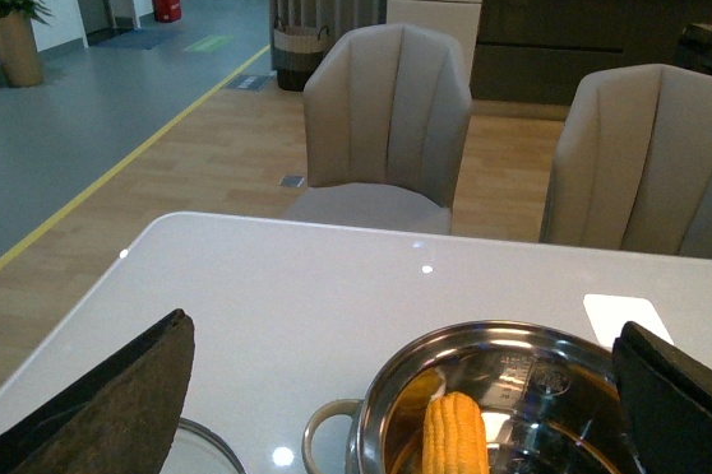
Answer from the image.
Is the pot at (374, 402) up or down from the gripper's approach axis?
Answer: down
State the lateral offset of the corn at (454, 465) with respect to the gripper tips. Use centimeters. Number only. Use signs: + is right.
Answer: 5.8
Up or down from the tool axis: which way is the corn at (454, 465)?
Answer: down
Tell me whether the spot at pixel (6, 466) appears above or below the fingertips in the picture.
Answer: below
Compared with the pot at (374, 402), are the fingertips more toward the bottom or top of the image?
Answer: top
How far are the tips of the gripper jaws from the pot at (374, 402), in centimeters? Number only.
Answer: 26.8
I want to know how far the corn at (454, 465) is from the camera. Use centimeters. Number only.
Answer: 34.0
